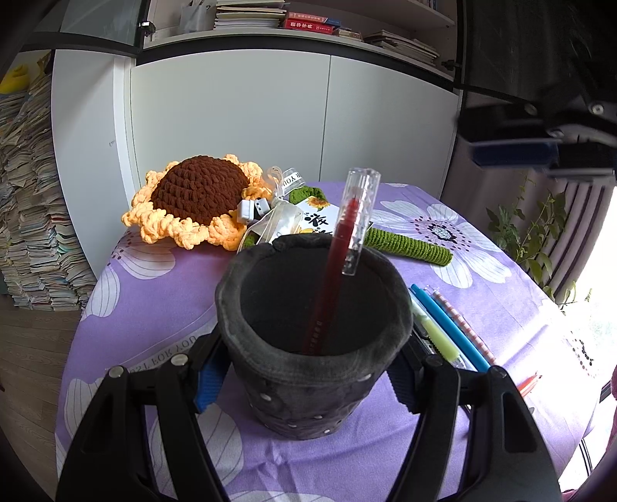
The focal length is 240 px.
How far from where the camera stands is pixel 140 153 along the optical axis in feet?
1.50

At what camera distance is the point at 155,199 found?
23.2 centimetres

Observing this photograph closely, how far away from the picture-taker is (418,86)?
55.4 centimetres

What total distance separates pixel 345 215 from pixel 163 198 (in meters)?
0.23

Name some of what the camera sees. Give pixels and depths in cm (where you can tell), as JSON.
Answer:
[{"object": "green stem", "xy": [409, 247], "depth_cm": 25.7}, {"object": "crocheted sunflower", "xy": [197, 205], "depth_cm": 23.1}, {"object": "purple flowered tablecloth", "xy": [154, 301], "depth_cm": 18.2}, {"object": "gift card", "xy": [320, 220], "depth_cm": 25.9}, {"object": "potted plant", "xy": [528, 239]}, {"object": "clear cap", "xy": [354, 243]}]

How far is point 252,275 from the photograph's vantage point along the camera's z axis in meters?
0.09

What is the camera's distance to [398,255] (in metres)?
0.27

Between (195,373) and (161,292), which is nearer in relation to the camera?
(195,373)

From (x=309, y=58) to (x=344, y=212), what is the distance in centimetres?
59.3

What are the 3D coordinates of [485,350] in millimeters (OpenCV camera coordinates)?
(152, 85, 150)

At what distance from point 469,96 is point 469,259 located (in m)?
0.80

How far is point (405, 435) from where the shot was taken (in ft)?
0.35

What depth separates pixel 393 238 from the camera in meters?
0.26

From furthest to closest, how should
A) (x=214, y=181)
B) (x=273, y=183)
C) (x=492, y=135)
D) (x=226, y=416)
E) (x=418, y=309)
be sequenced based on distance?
(x=273, y=183) > (x=214, y=181) > (x=418, y=309) > (x=226, y=416) > (x=492, y=135)

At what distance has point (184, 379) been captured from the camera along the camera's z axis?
0.216 ft

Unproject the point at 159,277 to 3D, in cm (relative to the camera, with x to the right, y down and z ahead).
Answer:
(-15.6, 2.6, 20.8)

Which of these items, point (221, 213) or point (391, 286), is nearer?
point (391, 286)

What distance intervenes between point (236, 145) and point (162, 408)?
604 mm
